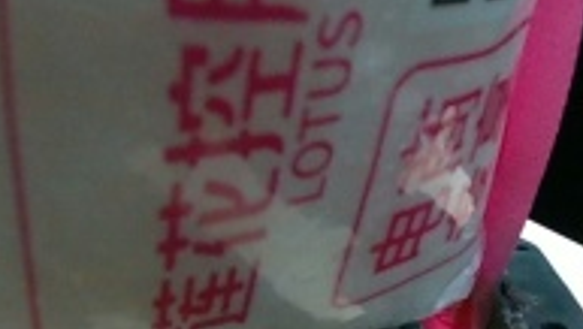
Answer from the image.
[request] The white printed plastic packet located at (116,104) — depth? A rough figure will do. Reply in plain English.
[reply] Approximately 5 cm.
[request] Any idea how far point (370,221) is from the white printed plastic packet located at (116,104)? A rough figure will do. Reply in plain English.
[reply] ~3 cm
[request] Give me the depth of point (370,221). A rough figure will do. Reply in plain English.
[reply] Somewhere near 7 cm.
